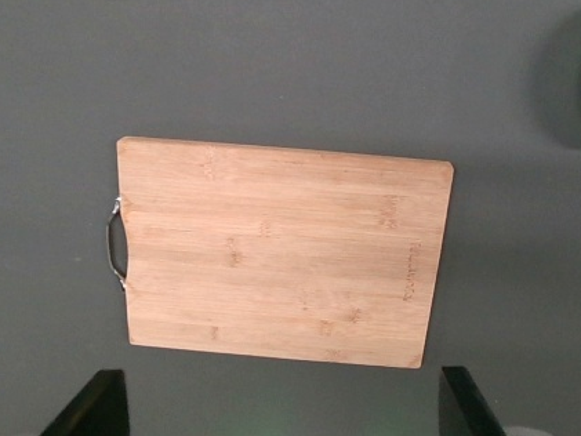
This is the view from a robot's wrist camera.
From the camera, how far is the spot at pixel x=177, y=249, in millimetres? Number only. 570
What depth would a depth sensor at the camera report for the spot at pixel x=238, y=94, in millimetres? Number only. 516
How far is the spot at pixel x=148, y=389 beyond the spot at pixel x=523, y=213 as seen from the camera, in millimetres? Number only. 119
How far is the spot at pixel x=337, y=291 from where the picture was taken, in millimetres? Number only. 571
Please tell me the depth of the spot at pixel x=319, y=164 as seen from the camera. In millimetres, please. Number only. 522
